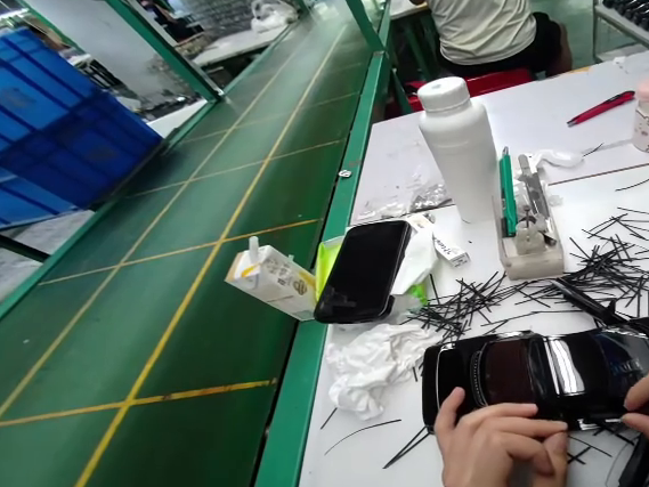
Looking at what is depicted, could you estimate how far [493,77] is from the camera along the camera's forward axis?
5.119ft

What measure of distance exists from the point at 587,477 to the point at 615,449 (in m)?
0.031

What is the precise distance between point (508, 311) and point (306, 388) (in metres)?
0.229

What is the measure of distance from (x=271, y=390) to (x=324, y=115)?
3.024 feet

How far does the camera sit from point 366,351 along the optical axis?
32.3cm

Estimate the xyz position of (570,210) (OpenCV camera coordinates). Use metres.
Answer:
(0.270, -0.060, 0.366)

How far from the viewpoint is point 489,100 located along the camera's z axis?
698mm

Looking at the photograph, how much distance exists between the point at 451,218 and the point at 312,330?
25.3 centimetres

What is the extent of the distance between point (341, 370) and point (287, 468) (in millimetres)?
116

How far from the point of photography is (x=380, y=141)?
795mm

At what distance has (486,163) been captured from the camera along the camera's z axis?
0.370 m

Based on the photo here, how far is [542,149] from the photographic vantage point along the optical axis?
49.8 cm

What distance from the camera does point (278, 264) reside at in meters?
0.415

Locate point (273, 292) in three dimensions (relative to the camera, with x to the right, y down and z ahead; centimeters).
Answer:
(-4.8, 6.6, 40.8)

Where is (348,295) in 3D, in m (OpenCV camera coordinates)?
(0.024, 0.080, 0.448)

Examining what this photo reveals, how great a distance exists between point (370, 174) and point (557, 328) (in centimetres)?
51.2

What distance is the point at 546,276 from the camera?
30.1cm

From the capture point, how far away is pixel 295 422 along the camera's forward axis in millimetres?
350
